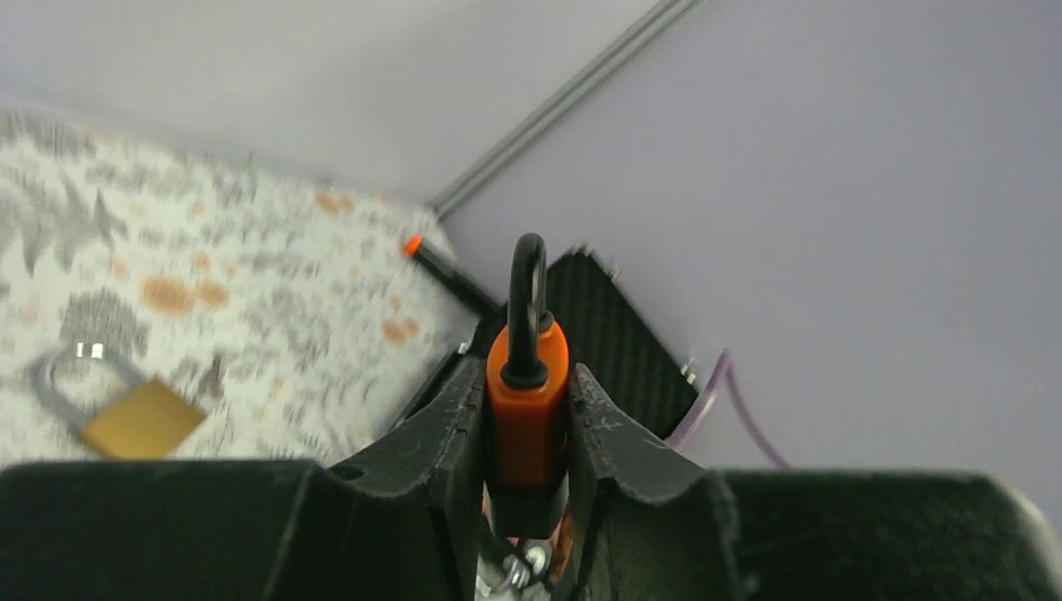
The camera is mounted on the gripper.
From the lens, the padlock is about 38.0 cm away.
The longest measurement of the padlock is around 10.3 cm.
